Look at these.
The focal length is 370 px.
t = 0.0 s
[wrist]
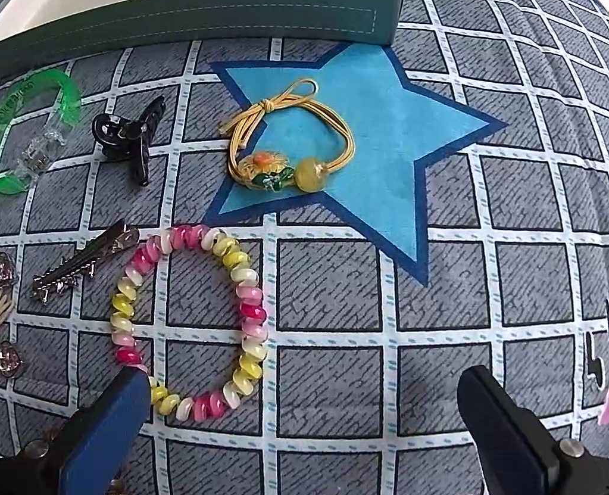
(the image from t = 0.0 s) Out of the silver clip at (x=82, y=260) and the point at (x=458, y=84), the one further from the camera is the point at (x=458, y=84).
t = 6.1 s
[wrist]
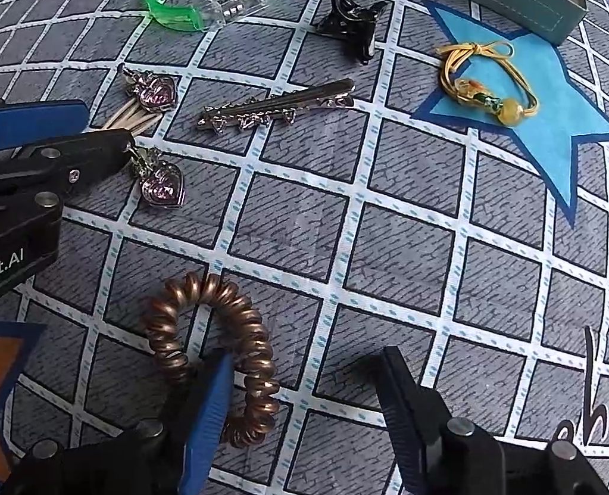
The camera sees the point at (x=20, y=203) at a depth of 7.7 cm.
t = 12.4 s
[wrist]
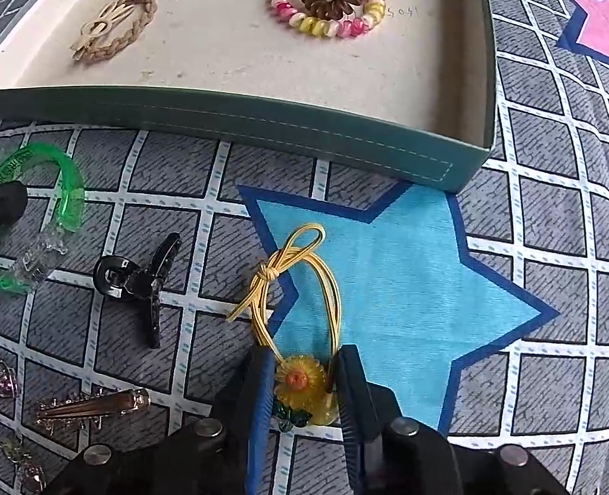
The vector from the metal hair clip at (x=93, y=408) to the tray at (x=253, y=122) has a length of 12.7 cm.
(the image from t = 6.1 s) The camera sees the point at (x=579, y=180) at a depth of 13.8 cm.
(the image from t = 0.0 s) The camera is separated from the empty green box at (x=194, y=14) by 14.8 cm.
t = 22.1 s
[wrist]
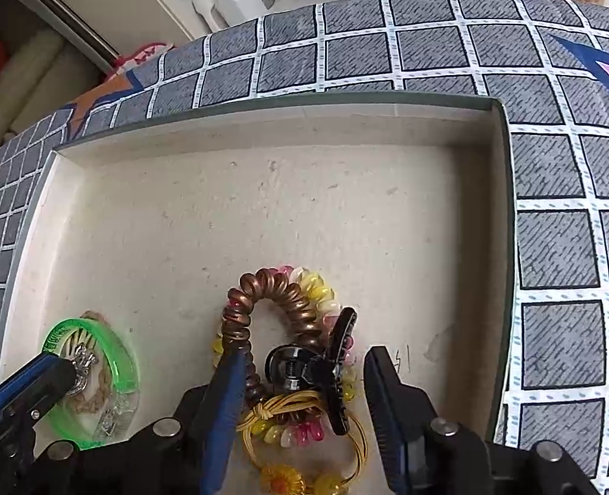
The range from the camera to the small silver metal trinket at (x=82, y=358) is 17.9 cm.
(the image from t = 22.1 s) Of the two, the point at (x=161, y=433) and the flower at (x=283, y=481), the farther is the flower at (x=283, y=481).
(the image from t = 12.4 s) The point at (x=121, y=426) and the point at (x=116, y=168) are 11.3 cm apart.
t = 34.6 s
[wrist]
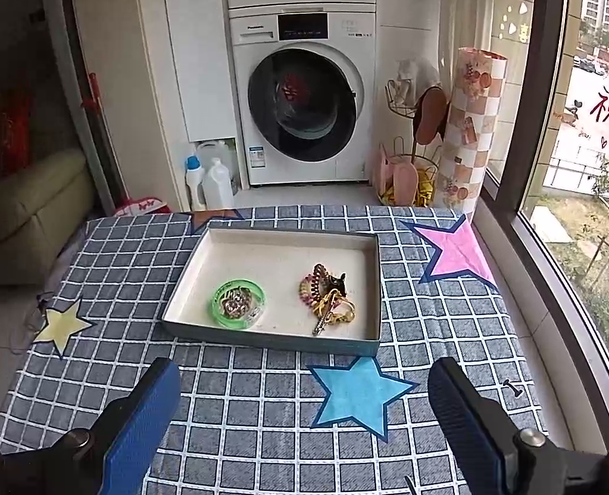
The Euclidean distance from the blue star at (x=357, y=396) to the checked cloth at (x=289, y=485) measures 13.5 cm.
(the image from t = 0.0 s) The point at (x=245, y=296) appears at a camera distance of 12.6 cm.
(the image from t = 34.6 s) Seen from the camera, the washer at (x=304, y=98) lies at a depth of 137.7 cm.
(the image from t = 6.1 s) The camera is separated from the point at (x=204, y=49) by 15.1 cm.
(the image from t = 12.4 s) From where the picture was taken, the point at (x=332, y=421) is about 11.9 cm away.
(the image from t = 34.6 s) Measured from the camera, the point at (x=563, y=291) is 97.0 cm away.
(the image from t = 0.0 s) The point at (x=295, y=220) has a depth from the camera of 13.8 cm.
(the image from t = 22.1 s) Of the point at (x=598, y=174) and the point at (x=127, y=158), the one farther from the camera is the point at (x=127, y=158).
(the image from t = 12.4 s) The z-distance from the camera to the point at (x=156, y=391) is 12.4 cm.
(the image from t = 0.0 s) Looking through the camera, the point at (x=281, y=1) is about 13.8 cm away.
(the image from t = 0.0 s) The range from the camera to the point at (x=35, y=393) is 12.4 cm.
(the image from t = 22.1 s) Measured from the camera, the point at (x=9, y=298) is 19.7 cm away.
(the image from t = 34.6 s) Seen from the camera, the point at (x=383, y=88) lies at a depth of 145.0 cm.
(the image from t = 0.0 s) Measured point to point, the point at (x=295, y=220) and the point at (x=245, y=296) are 3.4 cm apart.
